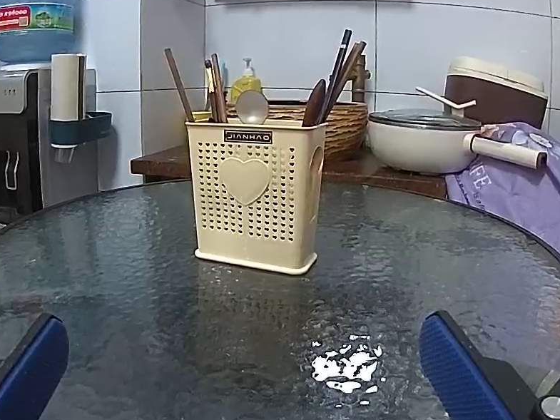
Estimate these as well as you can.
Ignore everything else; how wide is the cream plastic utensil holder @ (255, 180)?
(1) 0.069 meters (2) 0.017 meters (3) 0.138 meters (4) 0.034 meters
(3)
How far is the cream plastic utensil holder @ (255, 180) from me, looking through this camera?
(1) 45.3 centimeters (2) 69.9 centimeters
(1)
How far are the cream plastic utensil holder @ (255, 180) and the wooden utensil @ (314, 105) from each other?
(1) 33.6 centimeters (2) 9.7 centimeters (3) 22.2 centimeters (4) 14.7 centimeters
(2)
